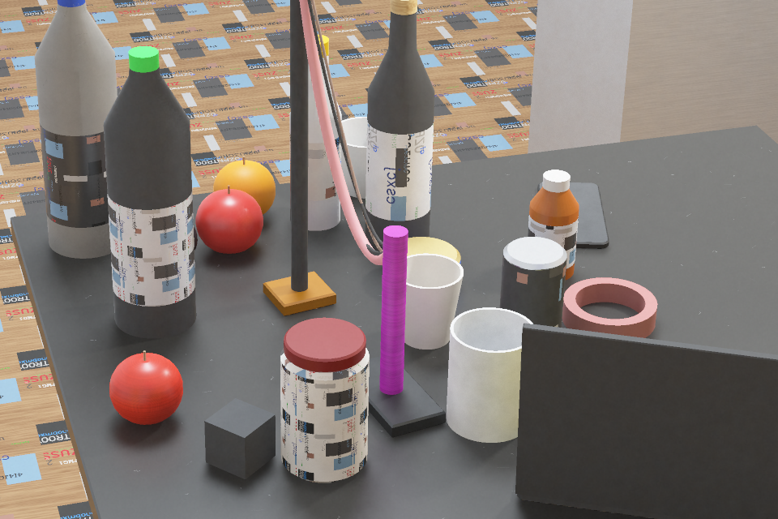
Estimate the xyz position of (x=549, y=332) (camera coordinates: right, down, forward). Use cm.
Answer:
(13.8, 6.3, 159.1)

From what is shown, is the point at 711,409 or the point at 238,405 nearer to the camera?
the point at 711,409

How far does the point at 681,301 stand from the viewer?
205.8cm

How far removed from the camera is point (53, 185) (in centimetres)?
207.6

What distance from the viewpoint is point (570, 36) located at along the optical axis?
3.608 meters

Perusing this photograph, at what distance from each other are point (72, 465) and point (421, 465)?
1.412 metres

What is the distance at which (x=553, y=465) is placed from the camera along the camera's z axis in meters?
1.693

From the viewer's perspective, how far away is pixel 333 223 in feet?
7.178

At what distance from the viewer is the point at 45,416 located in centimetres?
318.9

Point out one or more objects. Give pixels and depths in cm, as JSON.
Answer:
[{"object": "can", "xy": [534, 280], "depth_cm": 188.1}]

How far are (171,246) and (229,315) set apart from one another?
0.129m

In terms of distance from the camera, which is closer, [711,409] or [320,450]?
[711,409]

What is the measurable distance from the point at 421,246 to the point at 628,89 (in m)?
1.404

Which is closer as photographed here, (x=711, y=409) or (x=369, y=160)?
(x=711, y=409)

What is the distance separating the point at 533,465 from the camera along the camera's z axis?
5.570 ft

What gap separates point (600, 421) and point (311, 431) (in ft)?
0.884

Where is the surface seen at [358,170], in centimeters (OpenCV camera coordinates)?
(-3.7, -10.7, 223.1)

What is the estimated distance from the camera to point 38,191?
3917mm
